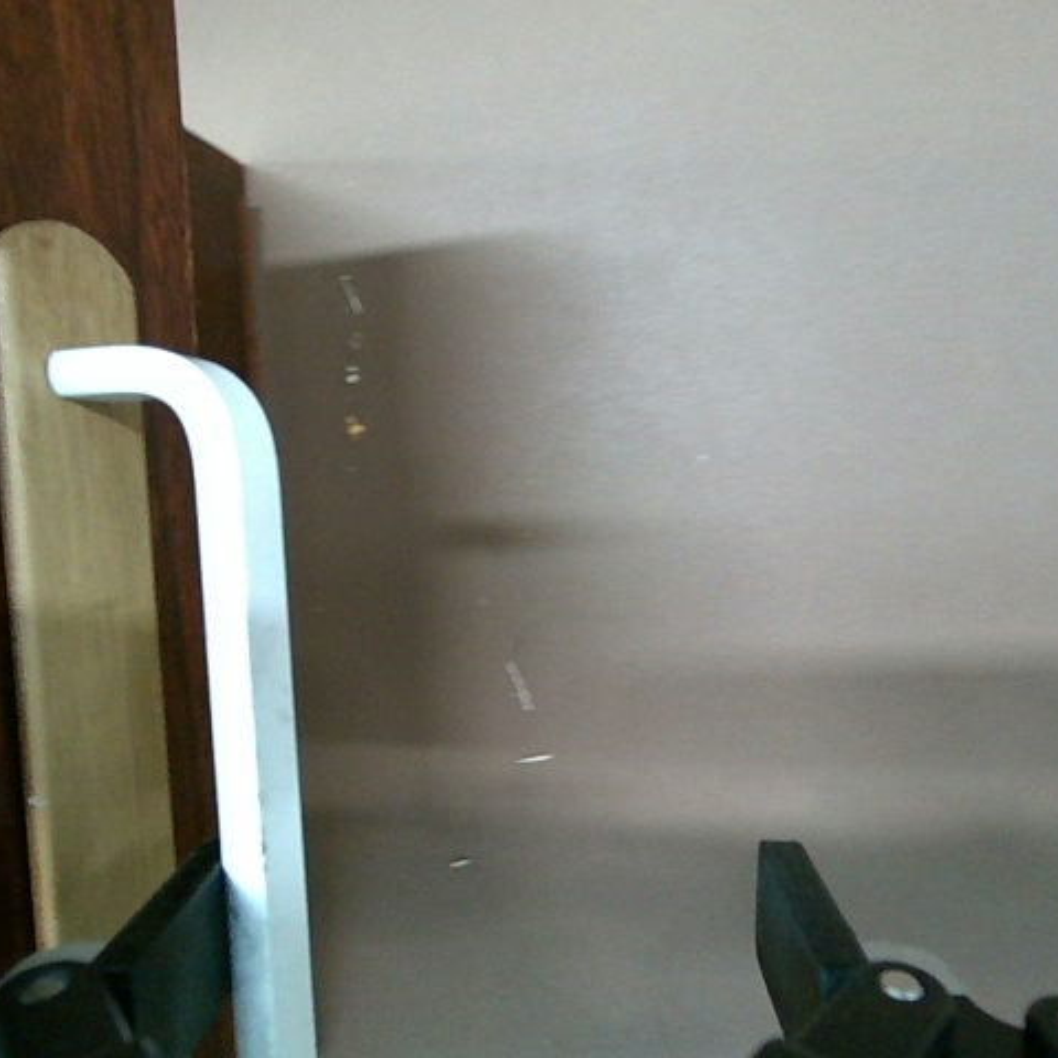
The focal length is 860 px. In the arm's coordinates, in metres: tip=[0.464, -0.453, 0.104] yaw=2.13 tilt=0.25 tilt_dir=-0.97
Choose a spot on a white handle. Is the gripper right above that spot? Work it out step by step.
White handle: pixel (219, 413)
Where the gripper would land: (616, 698)
Error right in the picture: about -0.036 m
Error up in the picture: about 0.085 m
Picture right, in the arm's axes = (cos(yaw), sin(yaw)) = (cos(2.13), sin(2.13)) = (-0.531, 0.848)
Picture up, in the arm's axes = (-sin(yaw), cos(yaw)) = (-0.848, -0.531)
Move = error right * picture right + error up * picture up = -0.036 * (-0.531, 0.848) + 0.085 * (-0.848, -0.531) = (-0.053, -0.076) m
Target = tip + move = (0.464, -0.453) + (-0.053, -0.076) = (0.411, -0.529) m
Length of the move = sqrt((-0.053)^2 + (-0.076)^2) = 0.093 m
Lined up (within 0.02 m)? 0.093 >= 0.02, so no
